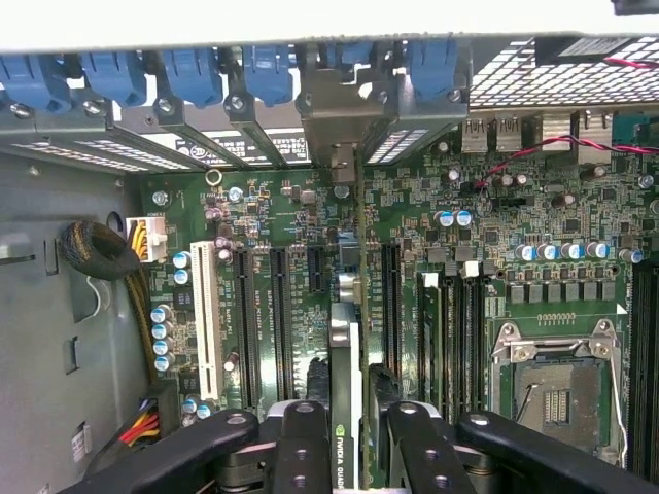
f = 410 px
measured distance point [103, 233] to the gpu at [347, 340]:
12 centimetres
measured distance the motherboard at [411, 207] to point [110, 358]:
17 centimetres
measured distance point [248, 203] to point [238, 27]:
15 centimetres
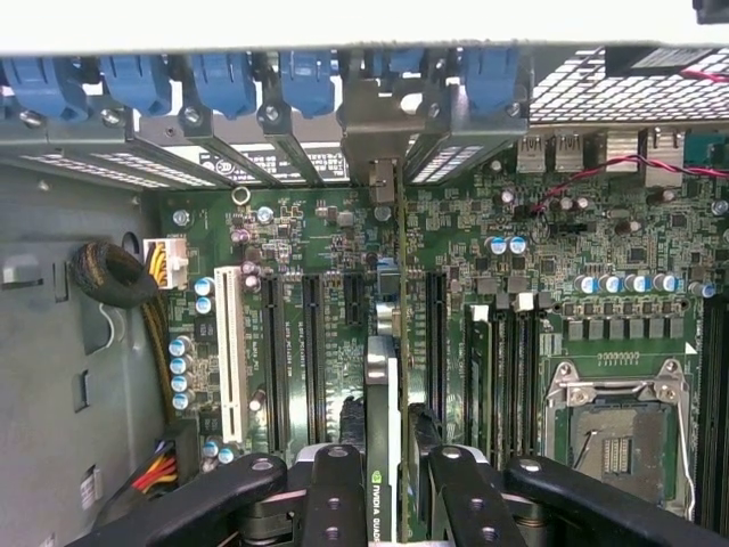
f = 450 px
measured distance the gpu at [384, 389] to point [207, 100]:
10 centimetres
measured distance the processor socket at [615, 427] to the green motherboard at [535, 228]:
11 centimetres
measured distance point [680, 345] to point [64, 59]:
28 centimetres
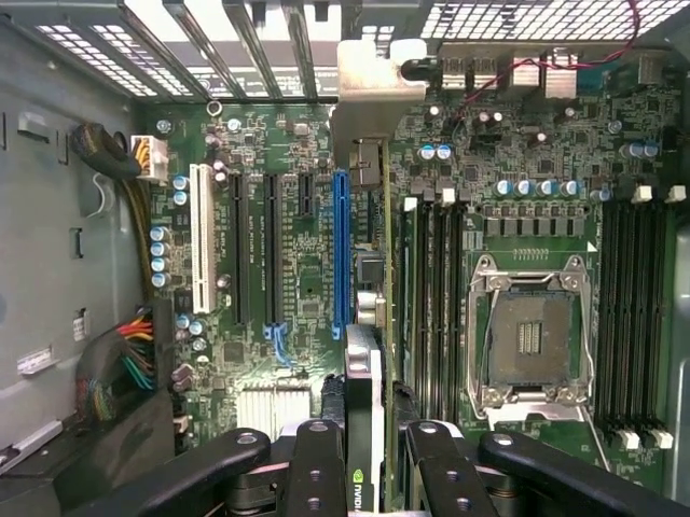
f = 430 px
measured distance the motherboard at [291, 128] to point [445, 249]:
12 centimetres
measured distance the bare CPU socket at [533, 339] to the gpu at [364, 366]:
17 centimetres
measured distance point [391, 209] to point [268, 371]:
12 centimetres
